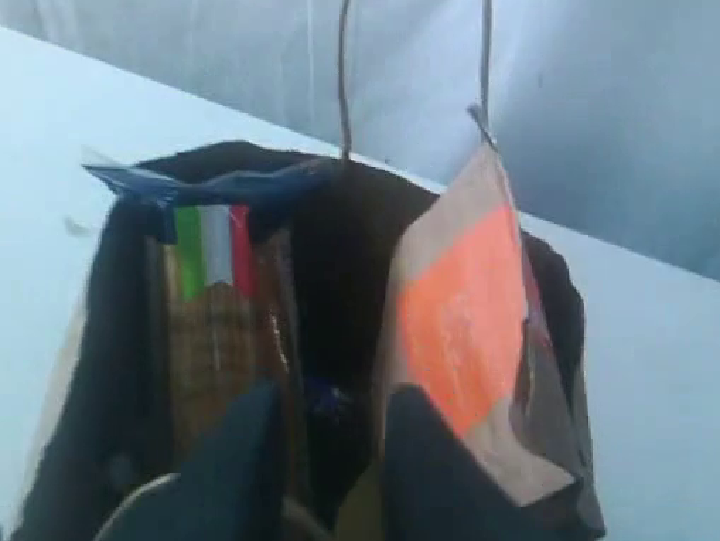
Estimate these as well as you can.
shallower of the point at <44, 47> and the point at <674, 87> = point at <674, 87>
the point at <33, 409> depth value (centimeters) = 50.9
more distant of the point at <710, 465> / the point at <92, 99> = point at <92, 99>
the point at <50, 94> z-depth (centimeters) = 74.3
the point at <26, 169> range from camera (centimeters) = 66.8
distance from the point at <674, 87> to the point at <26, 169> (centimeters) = 59.8
